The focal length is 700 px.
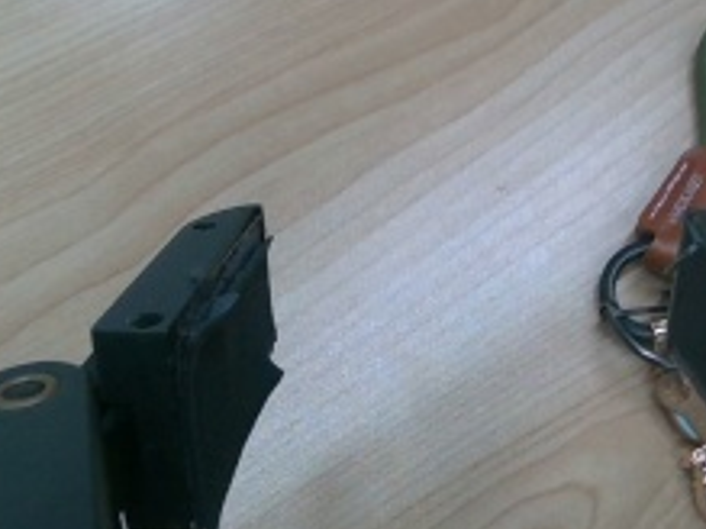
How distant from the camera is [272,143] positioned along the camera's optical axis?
20.0 centimetres

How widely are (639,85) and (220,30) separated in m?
0.129

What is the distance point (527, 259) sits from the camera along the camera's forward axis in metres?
0.183

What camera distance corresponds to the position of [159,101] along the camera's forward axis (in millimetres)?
208

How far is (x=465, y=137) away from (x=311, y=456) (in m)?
0.098

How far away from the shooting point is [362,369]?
0.172 metres

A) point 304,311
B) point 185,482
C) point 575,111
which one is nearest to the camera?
point 185,482

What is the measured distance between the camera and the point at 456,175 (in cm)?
19.4

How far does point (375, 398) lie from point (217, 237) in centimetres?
8.2

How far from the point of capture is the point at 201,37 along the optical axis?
0.713ft

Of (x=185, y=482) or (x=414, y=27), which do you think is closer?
(x=185, y=482)

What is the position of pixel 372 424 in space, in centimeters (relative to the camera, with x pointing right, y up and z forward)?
(0.5, -3.8, 16.6)

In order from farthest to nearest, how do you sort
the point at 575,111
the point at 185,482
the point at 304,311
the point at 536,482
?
the point at 575,111 > the point at 304,311 > the point at 536,482 > the point at 185,482

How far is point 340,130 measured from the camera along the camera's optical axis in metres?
0.202

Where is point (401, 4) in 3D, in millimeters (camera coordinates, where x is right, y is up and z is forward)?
(16, 82, 221)

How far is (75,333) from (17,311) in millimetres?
16

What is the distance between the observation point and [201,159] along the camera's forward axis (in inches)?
7.84

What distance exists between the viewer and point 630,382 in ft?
0.550

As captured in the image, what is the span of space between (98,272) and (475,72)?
0.394 ft

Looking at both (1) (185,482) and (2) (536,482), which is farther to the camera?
(2) (536,482)

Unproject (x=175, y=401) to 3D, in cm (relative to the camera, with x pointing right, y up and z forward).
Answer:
(-1.9, -1.5, 7.7)

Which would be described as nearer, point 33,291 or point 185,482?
point 185,482

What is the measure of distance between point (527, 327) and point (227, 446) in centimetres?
10.4
